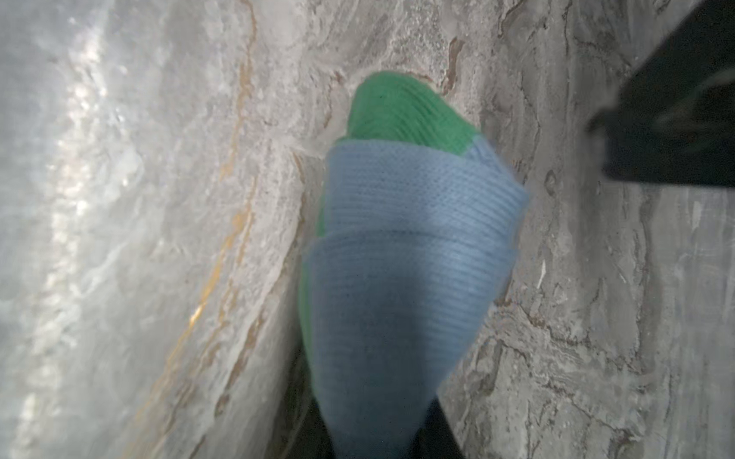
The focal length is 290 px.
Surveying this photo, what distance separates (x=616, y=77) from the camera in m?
0.208

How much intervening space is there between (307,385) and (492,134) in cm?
13.6

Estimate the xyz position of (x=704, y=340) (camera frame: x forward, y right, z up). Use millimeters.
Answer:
(279, 321, -98)

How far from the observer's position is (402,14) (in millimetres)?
122

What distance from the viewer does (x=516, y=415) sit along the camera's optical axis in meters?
0.156

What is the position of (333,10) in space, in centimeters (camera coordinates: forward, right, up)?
(10.8, -1.3, 7.9)

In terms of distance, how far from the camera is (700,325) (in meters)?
0.275

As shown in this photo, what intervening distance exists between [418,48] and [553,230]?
0.410 ft

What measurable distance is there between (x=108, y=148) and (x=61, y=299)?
0.039 meters

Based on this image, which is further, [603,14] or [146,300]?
[603,14]

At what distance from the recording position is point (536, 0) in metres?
0.165

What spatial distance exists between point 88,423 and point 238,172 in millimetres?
73

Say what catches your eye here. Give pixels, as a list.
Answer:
- light blue sock (409,251)

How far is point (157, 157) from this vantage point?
0.084 meters

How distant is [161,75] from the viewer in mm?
84

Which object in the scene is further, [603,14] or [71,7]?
[603,14]

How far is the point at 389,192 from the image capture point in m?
0.070

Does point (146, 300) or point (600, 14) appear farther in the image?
point (600, 14)
